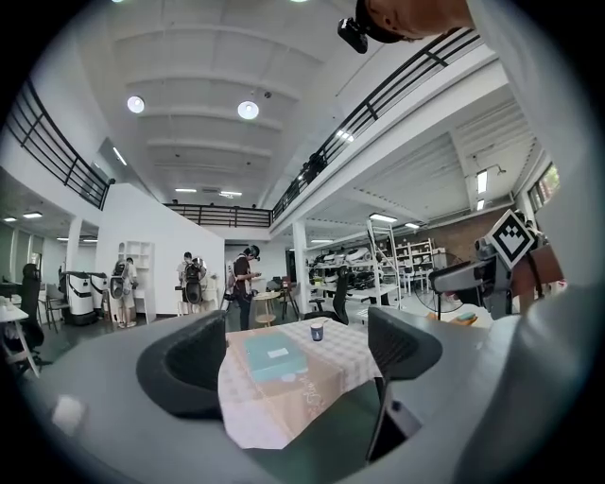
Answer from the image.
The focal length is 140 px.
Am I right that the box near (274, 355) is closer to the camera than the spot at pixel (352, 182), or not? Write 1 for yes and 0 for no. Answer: 1
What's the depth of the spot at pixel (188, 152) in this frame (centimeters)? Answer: 455.6 cm
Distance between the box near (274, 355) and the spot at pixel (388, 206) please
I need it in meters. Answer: 3.944 m
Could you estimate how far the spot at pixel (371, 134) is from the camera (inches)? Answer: 58.7 in
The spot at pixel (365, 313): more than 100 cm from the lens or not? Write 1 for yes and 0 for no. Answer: 1
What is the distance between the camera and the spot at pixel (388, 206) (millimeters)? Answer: 3355 mm
